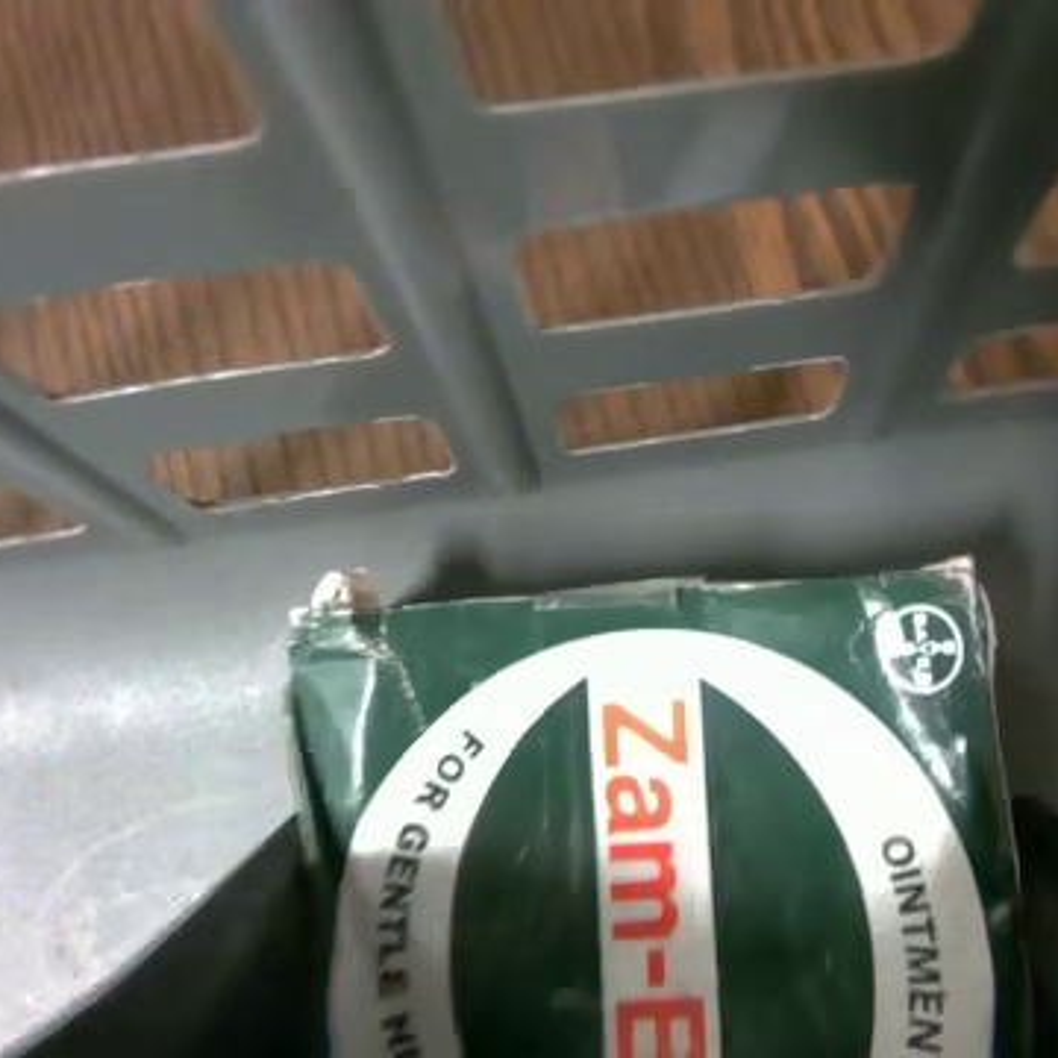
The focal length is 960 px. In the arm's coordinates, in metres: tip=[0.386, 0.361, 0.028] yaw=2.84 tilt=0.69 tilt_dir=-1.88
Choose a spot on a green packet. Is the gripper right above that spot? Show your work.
Green packet: pixel (653, 803)
Where the gripper would land: (636, 868)
Error right in the picture ≈ 0.002 m
Error up in the picture ≈ 0.007 m
Picture right, in the arm's axes = (cos(yaw), sin(yaw)) = (cos(2.84), sin(2.84)) = (-0.955, 0.297)
Picture up, in the arm's axes = (-sin(yaw), cos(yaw)) = (-0.297, -0.955)
Move = error right * picture right + error up * picture up = 0.002 * (-0.955, 0.297) + 0.007 * (-0.297, -0.955) = (-0.004, -0.006) m
Target = tip + move = (0.386, 0.361) + (-0.004, -0.006) = (0.382, 0.355) m
Distance to move = sqrt((-0.004)^2 + (-0.006)^2) = 0.007 m
Lined up (within 0.02 m)? 0.007 < 0.02, so yes
